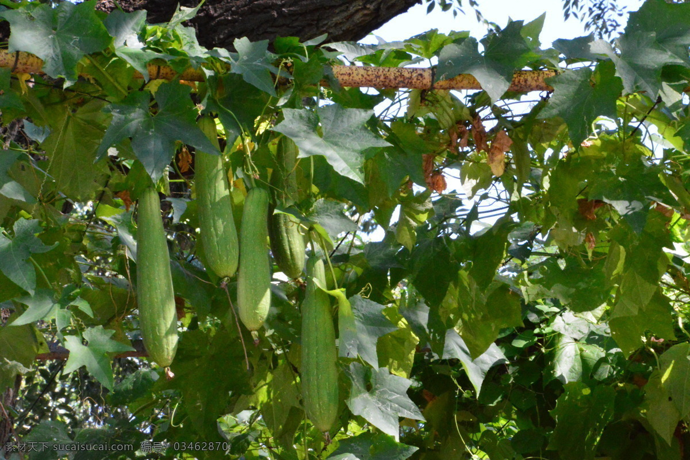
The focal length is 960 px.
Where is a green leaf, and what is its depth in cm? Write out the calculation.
Position in the image: (156, 127)
Opposite edges: (106, 132), (194, 121)
Span in pixels = √((194 - 106)² + (132 - 121)²) = 89 px
True span ≈ 15.9 cm
Distance from the camera = focal length · true span / span in pixels = 960 · 15.9 / 89 = 171.5 cm
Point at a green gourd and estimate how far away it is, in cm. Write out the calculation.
Position in the image: (154, 282)
Opposite edges: (148, 187), (163, 366)
Span in pixels = √((163 - 148)² + (366 - 187)²) = 180 px
True span ≈ 31.1 cm
Distance from the camera = focal length · true span / span in pixels = 960 · 31.1 / 180 = 165.9 cm
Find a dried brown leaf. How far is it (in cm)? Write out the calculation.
Position in the image: (499, 153)
Opposite edges: (494, 175), (503, 130)
Span in pixels = √((503 - 494)² + (175 - 130)²) = 46 px
True span ≈ 10.2 cm
Distance from the camera = focal length · true span / span in pixels = 960 · 10.2 / 46 = 212.9 cm
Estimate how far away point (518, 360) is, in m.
2.951
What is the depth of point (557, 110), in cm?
184.0
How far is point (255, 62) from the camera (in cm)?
177.0
